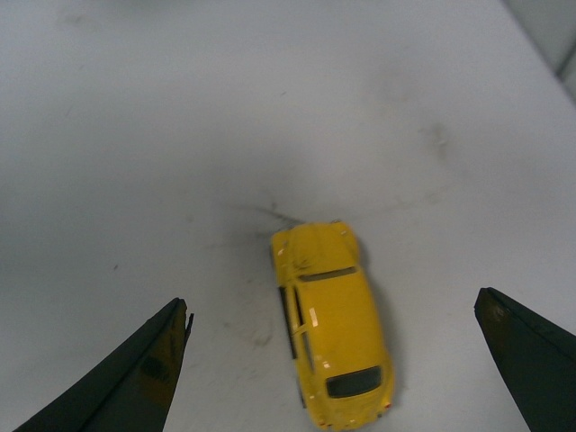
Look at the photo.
What translation of the gripper, in its own frame, lands the fingertips on the car at (x=343, y=362) (inches)? Leave out the unit. Positive means right and down and forward.
Answer:
[0.6, 2.5, 1.2]
